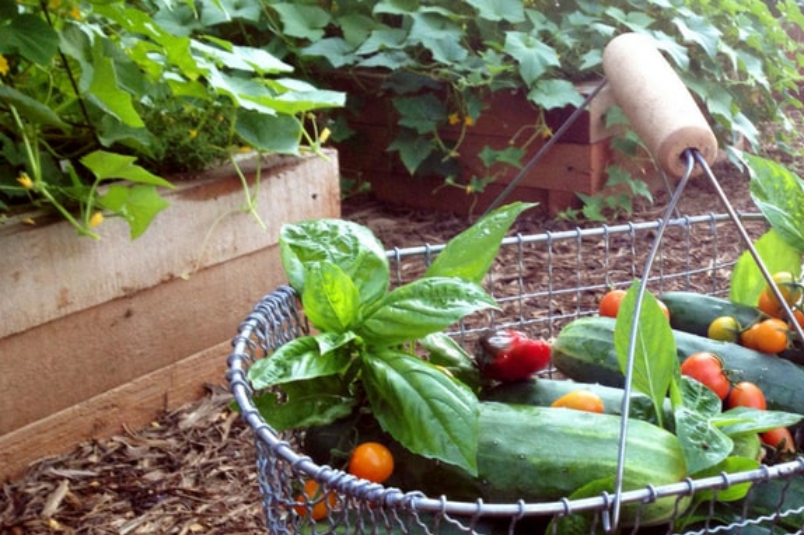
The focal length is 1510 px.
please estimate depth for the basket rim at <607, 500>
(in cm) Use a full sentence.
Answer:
The basket rim at <607, 500> is at a depth of 62.2 cm.
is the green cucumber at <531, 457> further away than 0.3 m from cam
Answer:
yes
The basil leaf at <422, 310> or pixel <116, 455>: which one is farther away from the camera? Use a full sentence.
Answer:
Of the basil leaf at <422, 310> and pixel <116, 455>, the more distant from the viewpoint is pixel <116, 455>.
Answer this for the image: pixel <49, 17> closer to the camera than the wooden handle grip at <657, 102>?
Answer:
no
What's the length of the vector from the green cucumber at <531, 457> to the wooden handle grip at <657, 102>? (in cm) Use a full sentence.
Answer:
The Euclidean distance from the green cucumber at <531, 457> to the wooden handle grip at <657, 102> measures 18.4 cm.
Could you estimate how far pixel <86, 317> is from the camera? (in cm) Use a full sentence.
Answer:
Along the camera's viewing axis, pixel <86, 317> is 110.1 cm out.
